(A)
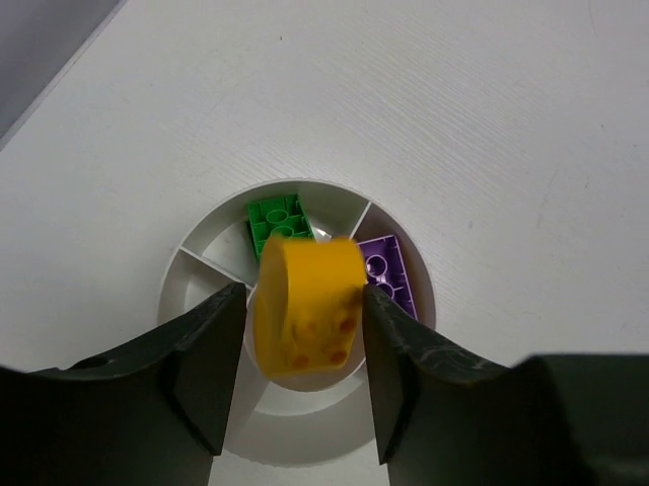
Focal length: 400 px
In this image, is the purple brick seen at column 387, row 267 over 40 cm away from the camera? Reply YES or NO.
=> NO
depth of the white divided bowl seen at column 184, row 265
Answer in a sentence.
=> The white divided bowl seen at column 184, row 265 has a depth from the camera of 21.2 cm.
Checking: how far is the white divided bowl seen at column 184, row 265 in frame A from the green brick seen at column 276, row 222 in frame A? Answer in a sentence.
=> Between the white divided bowl seen at column 184, row 265 in frame A and the green brick seen at column 276, row 222 in frame A, the distance is 5.5 cm.
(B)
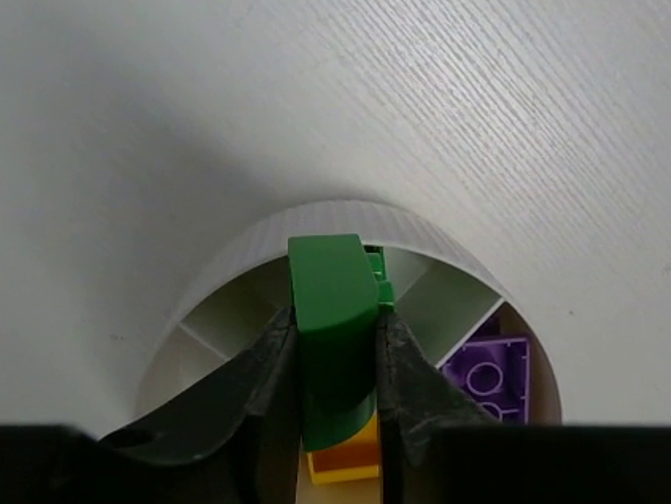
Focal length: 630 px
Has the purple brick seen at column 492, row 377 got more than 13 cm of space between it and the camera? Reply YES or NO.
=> YES
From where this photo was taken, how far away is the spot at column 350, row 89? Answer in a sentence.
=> The spot at column 350, row 89 is at a depth of 27.1 cm.
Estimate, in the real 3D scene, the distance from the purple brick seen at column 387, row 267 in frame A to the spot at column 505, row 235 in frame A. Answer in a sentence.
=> The spot at column 505, row 235 in frame A lies at a distance from the purple brick seen at column 387, row 267 in frame A of about 15.7 cm.
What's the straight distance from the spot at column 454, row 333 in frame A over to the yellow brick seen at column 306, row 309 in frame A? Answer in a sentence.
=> The estimated distance from the yellow brick seen at column 306, row 309 in frame A to the spot at column 454, row 333 in frame A is 22.3 cm.
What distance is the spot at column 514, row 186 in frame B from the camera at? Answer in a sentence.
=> The camera is separated from the spot at column 514, row 186 in frame B by 28.5 cm.
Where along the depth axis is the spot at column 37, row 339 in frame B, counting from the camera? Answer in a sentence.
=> The camera's distance to the spot at column 37, row 339 in frame B comes out to 29.6 cm.
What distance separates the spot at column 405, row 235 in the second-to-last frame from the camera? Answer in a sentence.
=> The depth of the spot at column 405, row 235 in the second-to-last frame is 22.3 cm.
